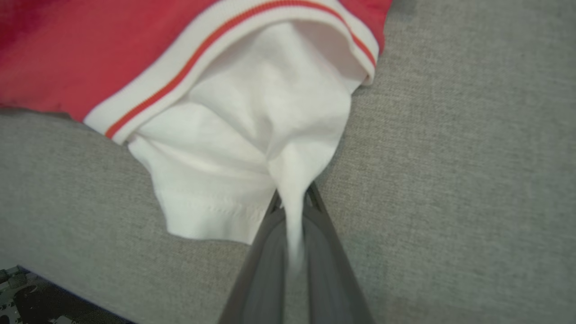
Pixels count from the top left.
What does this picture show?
A gripper is pinching the white part of a red and white garment lying on a grey fabric surface.
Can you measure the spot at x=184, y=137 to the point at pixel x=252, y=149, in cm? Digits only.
3
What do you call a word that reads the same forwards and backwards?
It is called a palindrome.
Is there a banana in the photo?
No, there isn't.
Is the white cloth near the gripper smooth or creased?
Creased
